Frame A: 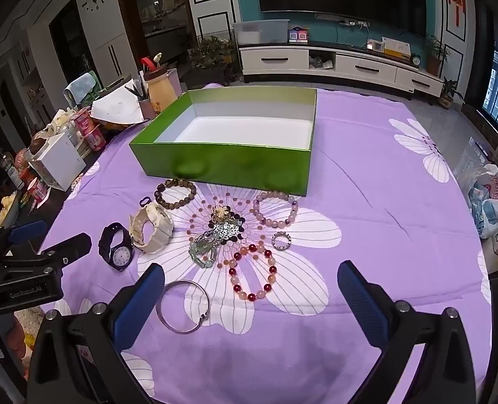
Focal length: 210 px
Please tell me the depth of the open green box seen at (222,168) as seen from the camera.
26.9 centimetres.
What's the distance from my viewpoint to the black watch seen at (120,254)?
22.0 centimetres.
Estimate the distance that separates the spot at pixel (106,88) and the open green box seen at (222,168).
63.0 centimetres.
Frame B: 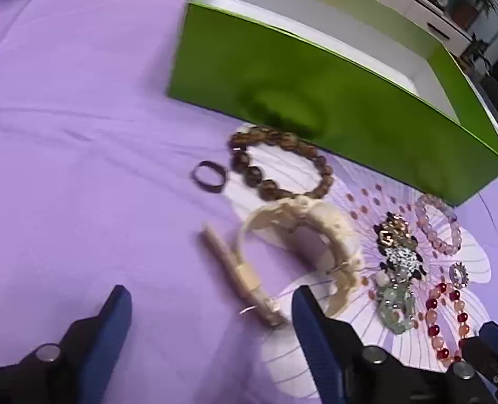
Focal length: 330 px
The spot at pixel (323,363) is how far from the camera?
8.6 centimetres.
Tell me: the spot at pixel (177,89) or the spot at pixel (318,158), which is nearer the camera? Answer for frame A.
The spot at pixel (318,158).
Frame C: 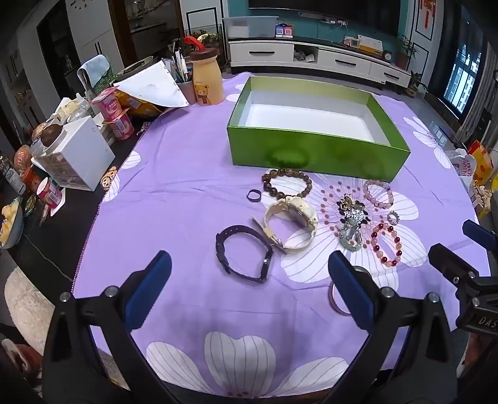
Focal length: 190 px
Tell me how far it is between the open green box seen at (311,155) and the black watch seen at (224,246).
16.9 centimetres.
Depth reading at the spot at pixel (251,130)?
23.5 centimetres.
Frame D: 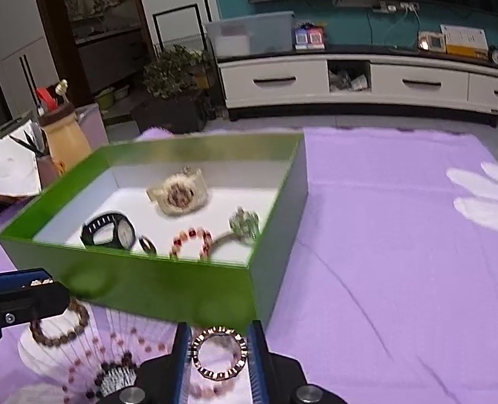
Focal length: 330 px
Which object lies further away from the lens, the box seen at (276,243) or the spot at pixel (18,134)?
The spot at pixel (18,134).
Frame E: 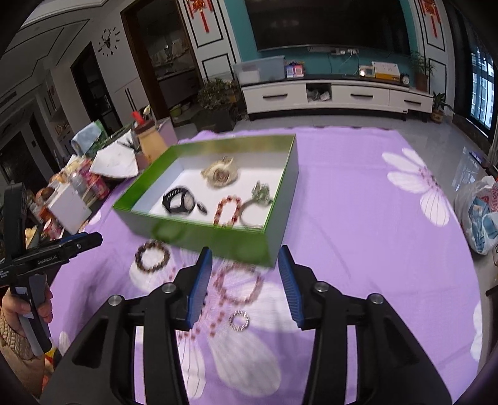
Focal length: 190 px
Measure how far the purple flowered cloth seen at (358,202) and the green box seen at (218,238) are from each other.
21.1 centimetres.
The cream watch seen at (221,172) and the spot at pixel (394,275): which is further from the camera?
The cream watch seen at (221,172).
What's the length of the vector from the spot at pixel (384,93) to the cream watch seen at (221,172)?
186.7 centimetres.
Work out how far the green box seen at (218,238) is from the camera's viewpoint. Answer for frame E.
20.3 centimetres.
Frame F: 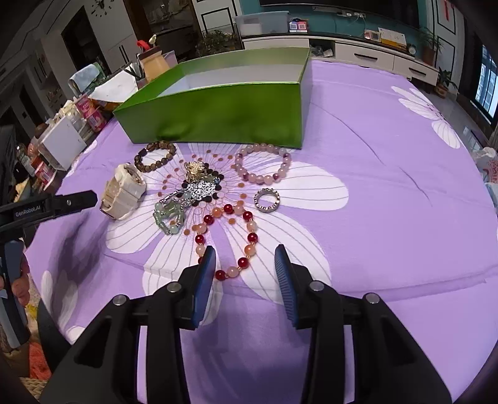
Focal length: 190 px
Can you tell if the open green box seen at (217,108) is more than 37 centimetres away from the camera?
Nope.
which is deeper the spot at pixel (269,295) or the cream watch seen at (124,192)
The cream watch seen at (124,192).
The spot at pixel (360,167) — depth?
16.4 centimetres.
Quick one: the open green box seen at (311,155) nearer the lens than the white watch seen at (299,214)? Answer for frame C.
Nope.
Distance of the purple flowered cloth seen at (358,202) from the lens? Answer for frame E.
25.6 centimetres.
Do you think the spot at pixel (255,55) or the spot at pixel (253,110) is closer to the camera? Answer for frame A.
The spot at pixel (253,110).
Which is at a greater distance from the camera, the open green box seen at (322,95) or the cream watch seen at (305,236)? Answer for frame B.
The open green box.
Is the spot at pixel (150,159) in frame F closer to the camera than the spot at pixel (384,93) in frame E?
Yep.
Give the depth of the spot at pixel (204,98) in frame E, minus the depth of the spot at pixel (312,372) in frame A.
166.3 centimetres.
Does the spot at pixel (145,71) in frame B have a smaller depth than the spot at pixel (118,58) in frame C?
Yep.
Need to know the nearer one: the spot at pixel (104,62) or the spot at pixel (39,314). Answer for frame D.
The spot at pixel (39,314).
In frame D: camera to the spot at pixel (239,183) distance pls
39.8 centimetres.
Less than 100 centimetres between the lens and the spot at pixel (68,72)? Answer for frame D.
Nope.
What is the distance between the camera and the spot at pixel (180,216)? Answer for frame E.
32.4 centimetres.
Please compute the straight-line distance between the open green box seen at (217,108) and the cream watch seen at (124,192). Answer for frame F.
13.0 centimetres.
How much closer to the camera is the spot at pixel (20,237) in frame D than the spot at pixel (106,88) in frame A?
21.3 centimetres.
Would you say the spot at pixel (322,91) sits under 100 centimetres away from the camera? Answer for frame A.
Yep.
